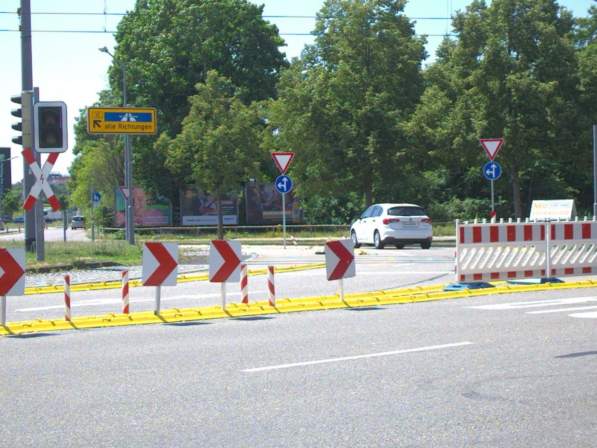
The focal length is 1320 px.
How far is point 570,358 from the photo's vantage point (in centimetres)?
1183

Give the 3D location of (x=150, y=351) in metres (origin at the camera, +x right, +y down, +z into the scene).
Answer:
(-1.39, 1.19, 12.38)

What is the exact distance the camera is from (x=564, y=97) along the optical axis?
5952 centimetres

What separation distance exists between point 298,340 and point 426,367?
2.30 m

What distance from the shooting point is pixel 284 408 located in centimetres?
919

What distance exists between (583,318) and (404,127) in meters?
44.5

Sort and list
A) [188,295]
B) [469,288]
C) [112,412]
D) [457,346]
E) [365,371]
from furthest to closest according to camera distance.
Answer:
[469,288] > [188,295] > [457,346] > [365,371] > [112,412]

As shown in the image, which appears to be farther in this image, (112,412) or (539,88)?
(539,88)

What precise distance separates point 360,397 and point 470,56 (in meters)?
50.2

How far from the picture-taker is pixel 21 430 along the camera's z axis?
27.2 feet

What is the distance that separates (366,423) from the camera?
8567mm

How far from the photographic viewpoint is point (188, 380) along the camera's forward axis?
10506 mm

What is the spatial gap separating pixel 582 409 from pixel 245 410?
2.33 metres

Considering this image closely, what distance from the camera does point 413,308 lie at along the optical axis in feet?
56.4

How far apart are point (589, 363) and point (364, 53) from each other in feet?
169

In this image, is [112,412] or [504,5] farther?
[504,5]

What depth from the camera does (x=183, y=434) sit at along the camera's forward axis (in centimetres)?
820

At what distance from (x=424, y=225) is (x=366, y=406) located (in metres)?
31.8

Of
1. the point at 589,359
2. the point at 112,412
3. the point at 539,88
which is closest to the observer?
the point at 112,412

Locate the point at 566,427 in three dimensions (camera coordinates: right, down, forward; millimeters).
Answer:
(1719, 1294, 8476)

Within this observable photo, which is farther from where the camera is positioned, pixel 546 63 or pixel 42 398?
pixel 546 63

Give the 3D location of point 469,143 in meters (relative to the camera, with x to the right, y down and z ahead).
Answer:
(7.16, -3.36, 55.14)

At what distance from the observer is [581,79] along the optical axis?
58.8 metres
